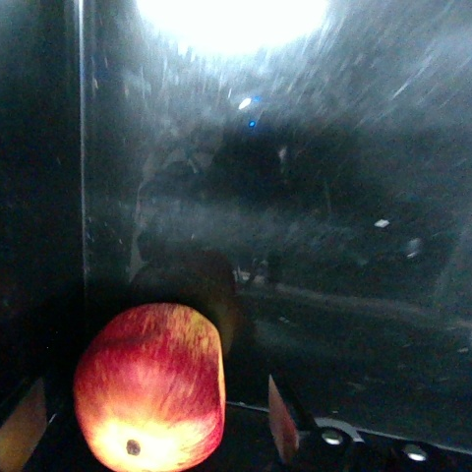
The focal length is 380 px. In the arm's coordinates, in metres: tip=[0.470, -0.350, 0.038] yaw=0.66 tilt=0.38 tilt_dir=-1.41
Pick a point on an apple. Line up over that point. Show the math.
Apple: at (149, 387)
Spot straight below the gripper: (159, 384)
Error right in the image ≈ -0.001 m
Error up in the image ≈ 0.011 m
Image right, in the arm's axes = (cos(yaw), sin(yaw)) = (cos(0.66), sin(0.66)) = (0.790, 0.613)
Image up, in the arm's axes = (-sin(yaw), cos(yaw)) = (-0.613, 0.790)
Move = error right · image right + error up · image up = -0.001 · (0.790, 0.613) + 0.011 · (-0.613, 0.790) = (-0.008, 0.008) m
Goal = tip + move = (0.470, -0.350) + (-0.008, 0.008) = (0.462, -0.342) m
Distance to move = √((-0.008)² + 0.008²) = 0.011 m
Already lined up (within 0.02 m)? 0.011 < 0.02, so yes
